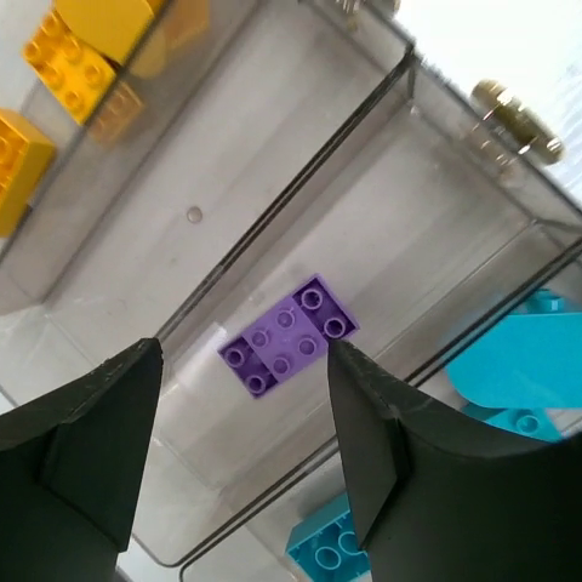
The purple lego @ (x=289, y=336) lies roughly 2.9 in from the fingertips.
